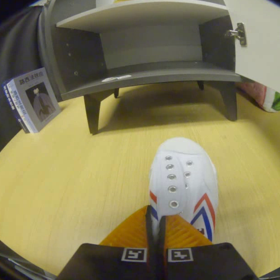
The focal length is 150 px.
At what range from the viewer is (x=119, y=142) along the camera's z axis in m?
0.285

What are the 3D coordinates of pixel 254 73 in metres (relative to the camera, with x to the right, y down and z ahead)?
(0.173, -0.129, 0.159)

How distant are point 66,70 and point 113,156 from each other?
22.2cm

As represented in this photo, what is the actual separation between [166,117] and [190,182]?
216 millimetres

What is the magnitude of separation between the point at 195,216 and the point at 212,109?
298 millimetres

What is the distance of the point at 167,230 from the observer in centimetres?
9.2

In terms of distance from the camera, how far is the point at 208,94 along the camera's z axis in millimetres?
406

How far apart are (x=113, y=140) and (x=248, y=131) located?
277 millimetres

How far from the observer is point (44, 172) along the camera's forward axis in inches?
10.16

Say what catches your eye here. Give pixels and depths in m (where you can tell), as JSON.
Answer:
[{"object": "grey shoe cabinet", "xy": [149, 75], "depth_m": 0.240}, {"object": "white lace-less sneaker", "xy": [182, 177]}, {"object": "book", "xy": [32, 100]}, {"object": "yellow wooden floor", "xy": [67, 182], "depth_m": 0.226}]

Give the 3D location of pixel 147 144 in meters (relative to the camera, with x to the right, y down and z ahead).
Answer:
(0.014, 0.009, 0.264)

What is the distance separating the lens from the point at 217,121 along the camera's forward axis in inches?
11.26

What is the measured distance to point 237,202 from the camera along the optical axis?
0.464 feet

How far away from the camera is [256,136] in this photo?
0.748 feet

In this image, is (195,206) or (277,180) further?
(277,180)

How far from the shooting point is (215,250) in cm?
5.2

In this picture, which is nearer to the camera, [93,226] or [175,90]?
[93,226]
